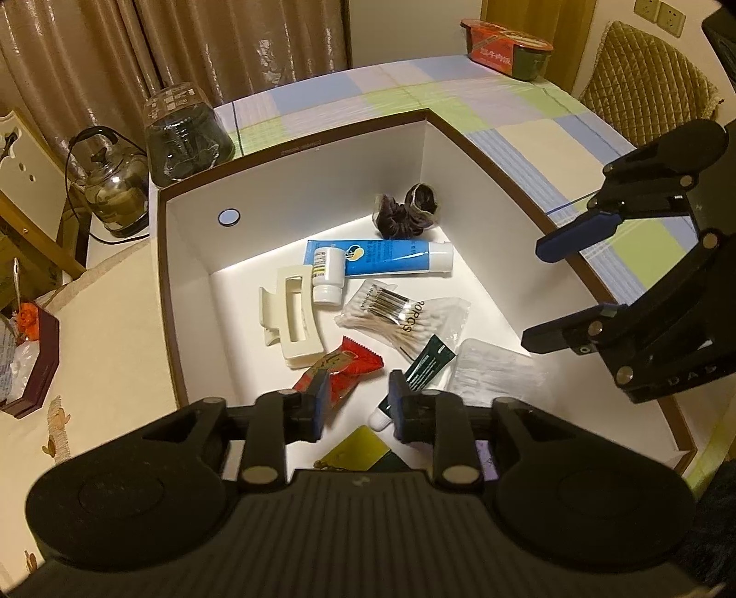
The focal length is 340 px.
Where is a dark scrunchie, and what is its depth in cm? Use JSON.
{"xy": [410, 207], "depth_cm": 29.2}
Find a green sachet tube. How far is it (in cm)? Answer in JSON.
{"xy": [426, 364], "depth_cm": 24.4}
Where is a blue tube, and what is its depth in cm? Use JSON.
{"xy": [391, 258], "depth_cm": 30.1}
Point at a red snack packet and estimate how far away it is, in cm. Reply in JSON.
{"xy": [343, 366], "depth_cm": 23.7}
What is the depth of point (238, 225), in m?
0.290
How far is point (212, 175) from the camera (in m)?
0.239
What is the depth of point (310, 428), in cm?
10.1
